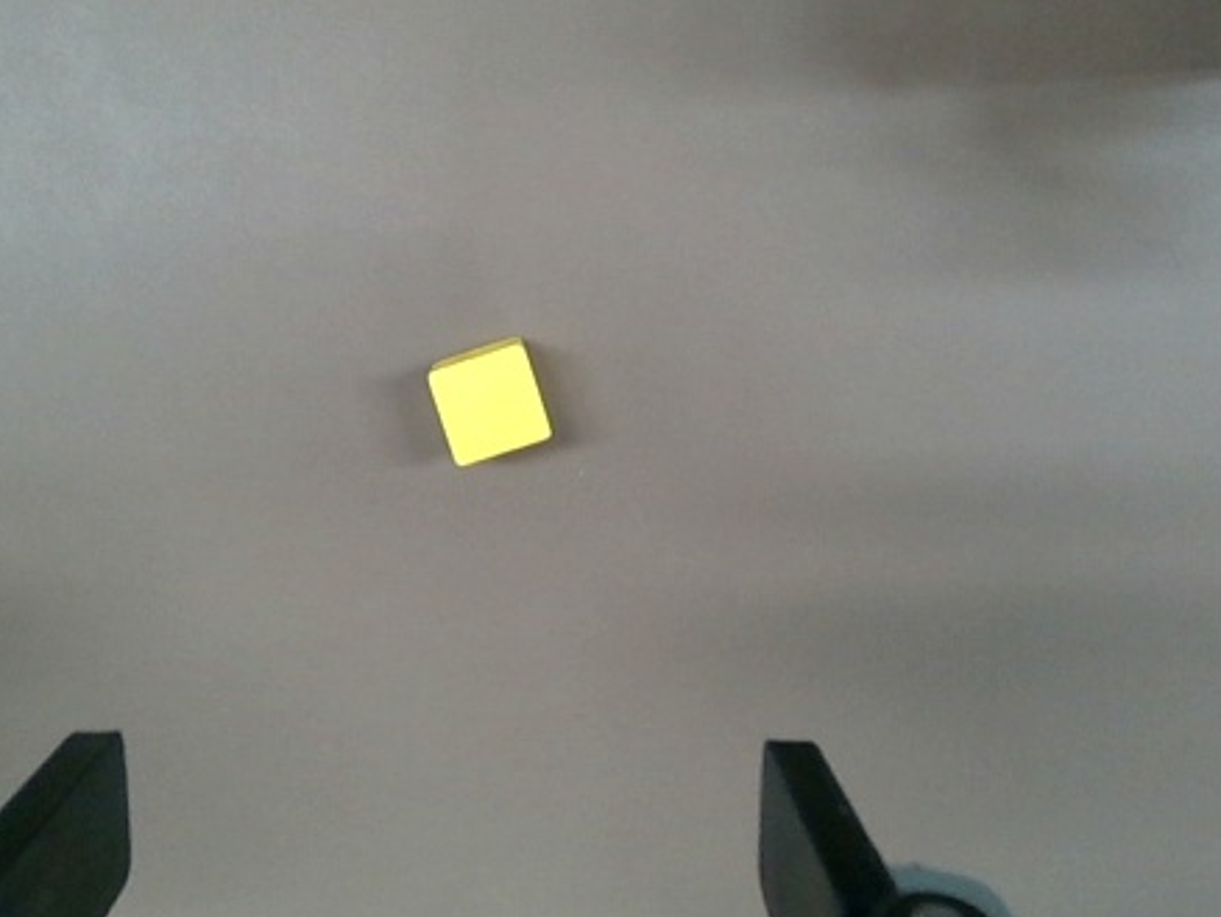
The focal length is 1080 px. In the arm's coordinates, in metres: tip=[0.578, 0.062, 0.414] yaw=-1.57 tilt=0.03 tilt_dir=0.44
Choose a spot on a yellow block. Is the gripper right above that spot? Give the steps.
Yellow block: at (483, 391)
Where the gripper would land: (507, 433)
Gap right in the picture ≈ -0.012 m
Gap up in the picture ≈ 0.021 m
Picture right, in the arm's axes = (cos(yaw), sin(yaw)) = (cos(-1.57), sin(-1.57)) = (0.001, -1.000)
Picture up, in the arm's axes = (-sin(yaw), cos(yaw)) = (1.000, 0.001)
Move = gap right · picture right + gap up · picture up = -0.012 · (0.001, -1.000) + 0.021 · (1.000, 0.001) = (0.021, 0.012) m
New position = tip + move = (0.578, 0.062) + (0.021, 0.012) = (0.599, 0.074) m
Length of the move = √(0.021² + 0.012²) = 0.024 m
Lined up (within 0.02 m)? 0.024 ≥ 0.02, so no
